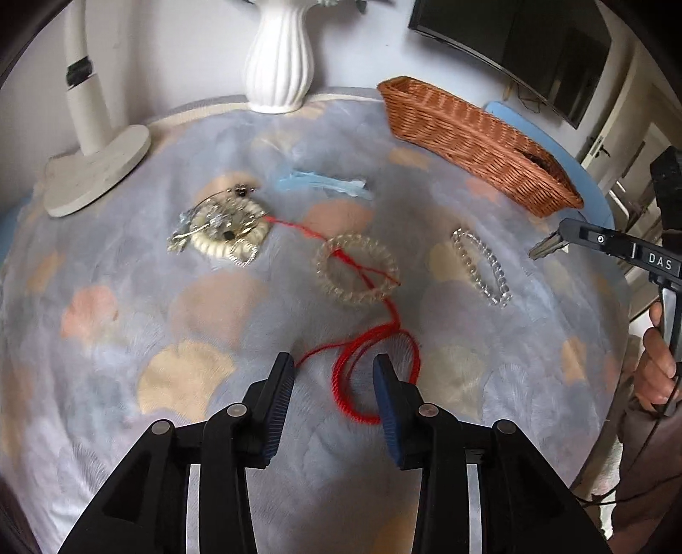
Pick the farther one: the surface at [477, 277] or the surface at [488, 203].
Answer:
the surface at [488, 203]
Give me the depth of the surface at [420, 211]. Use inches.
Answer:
around 8.2 inches
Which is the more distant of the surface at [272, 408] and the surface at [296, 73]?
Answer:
the surface at [296, 73]
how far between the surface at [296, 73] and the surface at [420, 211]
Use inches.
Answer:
around 8.7 inches
